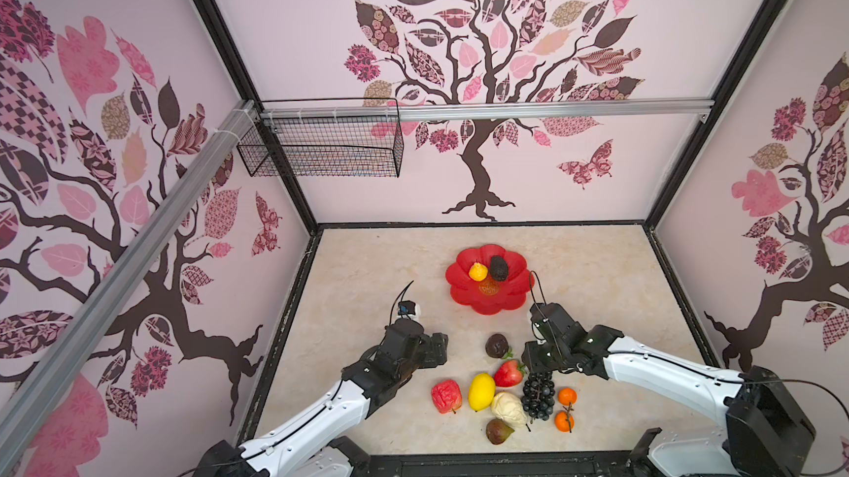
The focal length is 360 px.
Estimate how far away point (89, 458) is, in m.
0.534
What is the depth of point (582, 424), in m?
0.821
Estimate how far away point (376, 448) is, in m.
0.796
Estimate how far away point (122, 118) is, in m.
0.586
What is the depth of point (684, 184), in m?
1.113
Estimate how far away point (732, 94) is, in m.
0.904
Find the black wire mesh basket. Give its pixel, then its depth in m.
(271, 148), 0.983 m
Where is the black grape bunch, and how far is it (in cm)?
(539, 390), 84.3 cm
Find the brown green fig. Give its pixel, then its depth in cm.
(497, 431), 77.3 cm
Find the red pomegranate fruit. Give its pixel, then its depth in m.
(447, 396), 0.808 m
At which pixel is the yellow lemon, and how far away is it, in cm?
(482, 388), 83.2 cm
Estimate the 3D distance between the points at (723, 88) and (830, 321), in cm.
59.1
